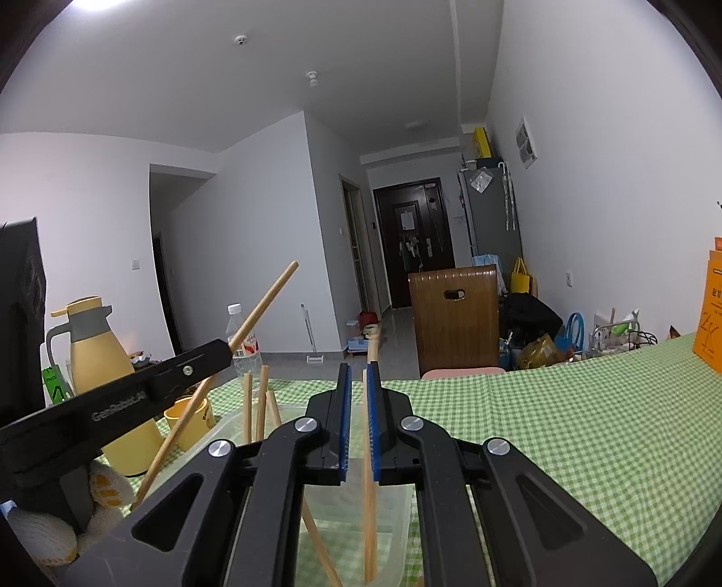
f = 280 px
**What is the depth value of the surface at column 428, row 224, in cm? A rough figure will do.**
445 cm

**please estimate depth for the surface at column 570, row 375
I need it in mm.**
424 mm

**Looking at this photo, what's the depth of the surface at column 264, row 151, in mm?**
2713 mm

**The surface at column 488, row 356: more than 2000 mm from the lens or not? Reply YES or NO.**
NO

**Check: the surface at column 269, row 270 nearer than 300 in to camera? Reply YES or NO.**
YES

